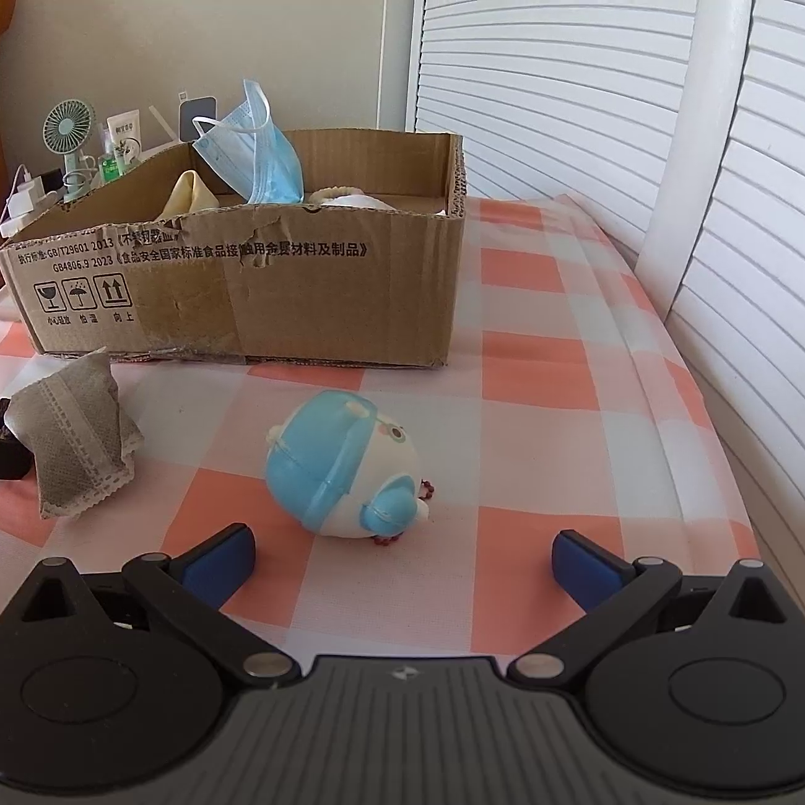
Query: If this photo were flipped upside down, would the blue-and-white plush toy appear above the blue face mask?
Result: Yes.
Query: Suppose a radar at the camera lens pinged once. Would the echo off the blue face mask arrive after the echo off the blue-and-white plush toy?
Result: Yes.
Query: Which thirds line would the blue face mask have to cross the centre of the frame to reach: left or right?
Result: Right.
